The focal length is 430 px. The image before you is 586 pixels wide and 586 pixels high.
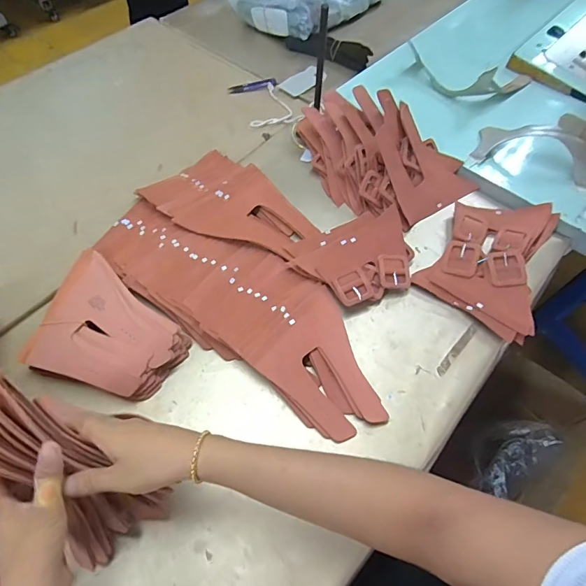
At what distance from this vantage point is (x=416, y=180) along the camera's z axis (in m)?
0.693

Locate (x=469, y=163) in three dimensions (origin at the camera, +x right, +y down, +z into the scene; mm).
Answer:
(303, -223, 734)

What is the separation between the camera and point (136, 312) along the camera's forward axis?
560 millimetres

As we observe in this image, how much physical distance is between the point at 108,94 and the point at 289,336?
2.098 feet

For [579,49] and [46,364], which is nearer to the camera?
[46,364]

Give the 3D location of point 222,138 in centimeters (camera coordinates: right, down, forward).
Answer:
(-12.7, -27.9, 77.1)

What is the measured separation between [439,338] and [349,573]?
304 mm

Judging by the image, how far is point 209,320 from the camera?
0.562 m

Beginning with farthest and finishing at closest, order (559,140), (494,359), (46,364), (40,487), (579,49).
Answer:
(579,49)
(559,140)
(494,359)
(46,364)
(40,487)

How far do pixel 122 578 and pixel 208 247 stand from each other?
1.347ft

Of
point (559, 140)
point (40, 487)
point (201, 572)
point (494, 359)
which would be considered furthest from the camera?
point (559, 140)

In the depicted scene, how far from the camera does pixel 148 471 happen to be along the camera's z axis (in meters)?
0.369

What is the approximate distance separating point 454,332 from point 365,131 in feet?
1.110

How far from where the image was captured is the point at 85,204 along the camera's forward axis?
2.317 feet

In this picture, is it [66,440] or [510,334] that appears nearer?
[66,440]

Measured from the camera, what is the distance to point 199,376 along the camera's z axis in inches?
21.90

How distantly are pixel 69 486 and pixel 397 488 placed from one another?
0.279m

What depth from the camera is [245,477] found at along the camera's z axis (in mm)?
361

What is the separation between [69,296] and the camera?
569mm

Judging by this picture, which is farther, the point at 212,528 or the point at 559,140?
the point at 559,140

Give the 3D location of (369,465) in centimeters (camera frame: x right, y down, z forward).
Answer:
(6.6, 14.8, 36.8)

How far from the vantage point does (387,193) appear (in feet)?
2.202

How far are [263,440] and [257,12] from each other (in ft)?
2.974
